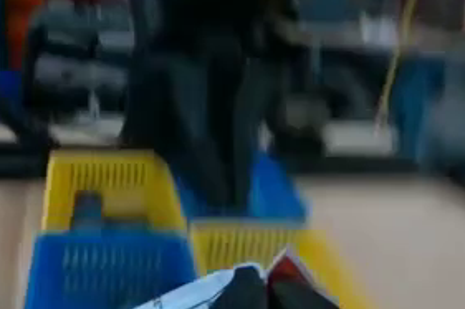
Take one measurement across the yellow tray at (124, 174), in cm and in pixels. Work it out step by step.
Actual span ≈ 6.4 cm
Edges: (114, 151), (114, 215)
Apparent span = 215 - 151 = 64 px
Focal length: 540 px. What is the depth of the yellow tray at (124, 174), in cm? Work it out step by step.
Depth = focal length * actual span / apparent span = 540 * 6.4 / 64 = 54.0 cm
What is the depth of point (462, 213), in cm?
64.6
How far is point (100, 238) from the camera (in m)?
0.398
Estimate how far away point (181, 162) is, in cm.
24.1
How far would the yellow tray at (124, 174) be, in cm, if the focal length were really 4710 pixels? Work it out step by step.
Depth = focal length * actual span / apparent span = 4710 * 6.4 / 64 = 471.0 cm
